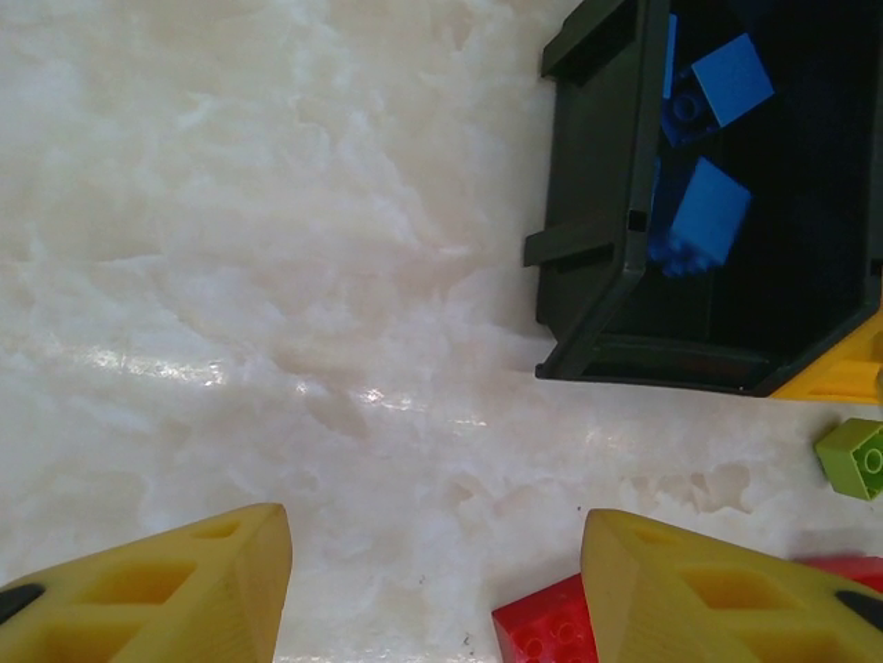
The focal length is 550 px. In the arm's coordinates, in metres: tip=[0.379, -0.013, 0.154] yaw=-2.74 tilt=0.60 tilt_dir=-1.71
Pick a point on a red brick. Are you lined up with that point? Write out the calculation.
Red brick: at (545, 629)
Going straight down, the gripper lands at: (324, 433)
Offset right in the image ~ 0.094 m
Offset up in the image ~ -0.086 m
Image right, in the arm's axes = (cos(yaw), sin(yaw)) = (cos(-2.74), sin(-2.74)) = (-0.920, -0.391)
Image up, in the arm's axes = (-sin(yaw), cos(yaw)) = (0.391, -0.920)
Move = offset right * image right + offset up * image up = 0.094 * (-0.920, -0.391) + (-0.086) * (0.391, -0.920) = (-0.120, 0.042) m
New position = tip + move = (0.379, -0.013) + (-0.120, 0.042) = (0.259, 0.029) m
Length of the move = sqrt((-0.120)**2 + 0.042**2) = 0.127 m
Lined up (within 0.02 m)? 0.127 >= 0.02, so no
